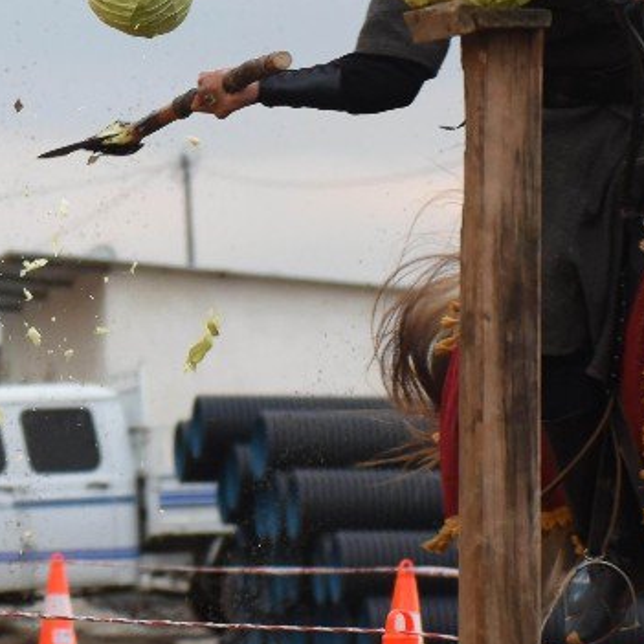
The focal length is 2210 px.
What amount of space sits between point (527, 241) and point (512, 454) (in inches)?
17.7

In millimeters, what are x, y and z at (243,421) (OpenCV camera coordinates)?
(-647, 812, 18194)

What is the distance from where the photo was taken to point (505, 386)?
15.2 feet

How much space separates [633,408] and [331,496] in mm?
10063

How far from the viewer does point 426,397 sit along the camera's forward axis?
26.0 ft

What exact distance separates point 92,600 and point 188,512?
1698 millimetres

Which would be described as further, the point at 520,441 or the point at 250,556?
the point at 250,556

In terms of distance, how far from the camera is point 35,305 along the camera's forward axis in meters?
27.4

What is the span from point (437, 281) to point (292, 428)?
9.13 m

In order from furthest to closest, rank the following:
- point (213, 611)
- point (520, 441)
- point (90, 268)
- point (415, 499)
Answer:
1. point (90, 268)
2. point (213, 611)
3. point (415, 499)
4. point (520, 441)

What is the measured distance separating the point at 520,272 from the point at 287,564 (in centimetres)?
1224

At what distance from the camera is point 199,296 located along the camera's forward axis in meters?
26.2

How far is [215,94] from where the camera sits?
570cm

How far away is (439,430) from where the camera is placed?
737cm

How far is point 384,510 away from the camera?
16036 mm

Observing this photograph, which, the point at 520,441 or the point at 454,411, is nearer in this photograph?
the point at 520,441

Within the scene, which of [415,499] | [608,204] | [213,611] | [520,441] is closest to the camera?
[520,441]

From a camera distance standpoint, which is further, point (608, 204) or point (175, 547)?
point (175, 547)

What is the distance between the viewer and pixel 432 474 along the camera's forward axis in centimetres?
1639

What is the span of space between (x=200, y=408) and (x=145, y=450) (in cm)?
325

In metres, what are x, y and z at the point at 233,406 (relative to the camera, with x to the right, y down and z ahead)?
(-0.73, 0.70, 18.30)

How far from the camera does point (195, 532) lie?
21.0 meters

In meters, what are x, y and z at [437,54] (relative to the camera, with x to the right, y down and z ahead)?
(0.33, -0.76, 6.27)
